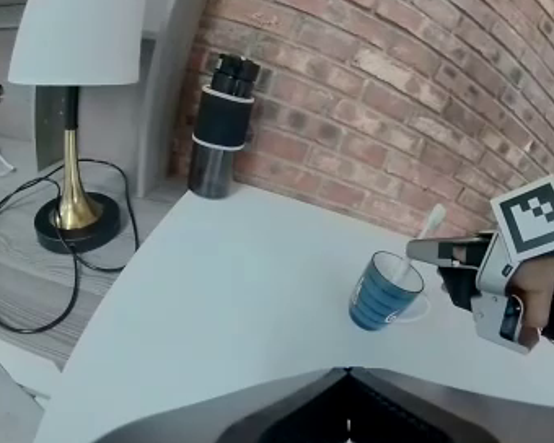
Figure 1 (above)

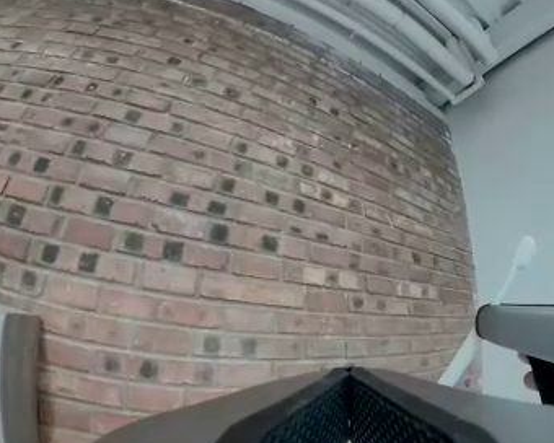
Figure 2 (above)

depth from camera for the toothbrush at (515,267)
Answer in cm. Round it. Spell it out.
twelve centimetres

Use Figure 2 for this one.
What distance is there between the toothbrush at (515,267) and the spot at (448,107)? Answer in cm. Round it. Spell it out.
one hundred fifty-eight centimetres

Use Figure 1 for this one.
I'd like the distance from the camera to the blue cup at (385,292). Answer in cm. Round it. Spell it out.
twenty-five centimetres

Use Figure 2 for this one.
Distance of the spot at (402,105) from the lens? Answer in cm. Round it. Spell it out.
one hundred four centimetres

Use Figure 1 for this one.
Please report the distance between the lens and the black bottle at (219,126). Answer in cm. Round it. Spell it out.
forty centimetres

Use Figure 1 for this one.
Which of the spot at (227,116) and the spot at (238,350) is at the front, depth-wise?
the spot at (238,350)

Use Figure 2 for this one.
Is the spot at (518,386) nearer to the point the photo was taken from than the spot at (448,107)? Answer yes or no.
yes

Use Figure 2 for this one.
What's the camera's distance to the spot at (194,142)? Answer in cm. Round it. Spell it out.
sixty centimetres

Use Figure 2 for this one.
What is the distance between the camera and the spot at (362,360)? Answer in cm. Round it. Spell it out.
fifty-three centimetres

